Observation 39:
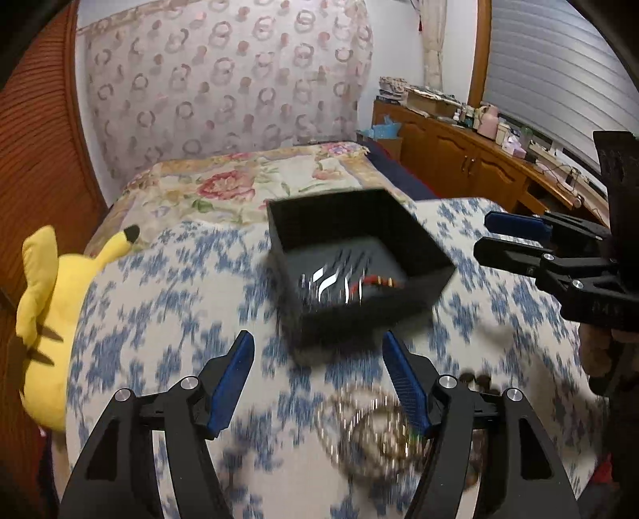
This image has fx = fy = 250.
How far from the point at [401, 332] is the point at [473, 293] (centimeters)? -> 10.4
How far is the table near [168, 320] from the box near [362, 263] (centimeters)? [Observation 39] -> 19.8
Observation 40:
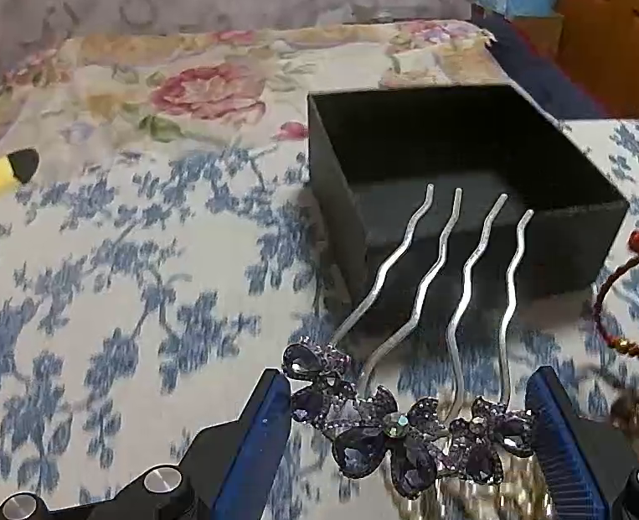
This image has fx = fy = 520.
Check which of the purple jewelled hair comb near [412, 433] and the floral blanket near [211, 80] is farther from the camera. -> floral blanket
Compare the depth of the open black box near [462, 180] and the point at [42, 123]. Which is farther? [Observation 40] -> point at [42, 123]
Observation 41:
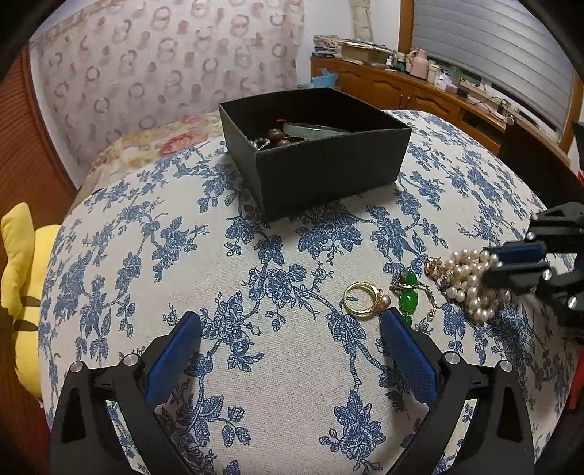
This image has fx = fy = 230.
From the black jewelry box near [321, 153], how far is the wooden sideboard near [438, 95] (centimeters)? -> 140.2
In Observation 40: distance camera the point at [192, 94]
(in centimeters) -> 105.0
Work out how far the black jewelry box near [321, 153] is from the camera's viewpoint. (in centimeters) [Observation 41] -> 12.7
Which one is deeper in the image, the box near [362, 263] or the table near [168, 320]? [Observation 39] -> box
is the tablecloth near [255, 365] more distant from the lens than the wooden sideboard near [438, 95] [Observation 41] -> No.
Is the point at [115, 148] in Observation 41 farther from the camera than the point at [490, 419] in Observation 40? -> Yes.
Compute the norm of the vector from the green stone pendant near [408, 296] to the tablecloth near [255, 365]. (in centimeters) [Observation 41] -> 9.4
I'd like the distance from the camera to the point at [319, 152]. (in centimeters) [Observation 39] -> 120.8
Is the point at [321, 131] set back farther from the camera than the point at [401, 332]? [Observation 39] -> Yes.
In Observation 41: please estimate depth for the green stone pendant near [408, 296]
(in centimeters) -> 11.8
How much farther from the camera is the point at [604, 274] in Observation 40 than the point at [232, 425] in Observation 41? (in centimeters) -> 16.7
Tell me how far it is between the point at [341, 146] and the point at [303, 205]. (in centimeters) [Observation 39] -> 124.6
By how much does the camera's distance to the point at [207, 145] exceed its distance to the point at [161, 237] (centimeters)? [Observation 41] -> 8.1
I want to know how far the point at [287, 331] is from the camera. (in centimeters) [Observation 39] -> 19.4
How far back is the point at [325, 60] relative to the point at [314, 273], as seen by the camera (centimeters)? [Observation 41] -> 135.0
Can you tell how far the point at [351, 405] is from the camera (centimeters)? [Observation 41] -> 8.7
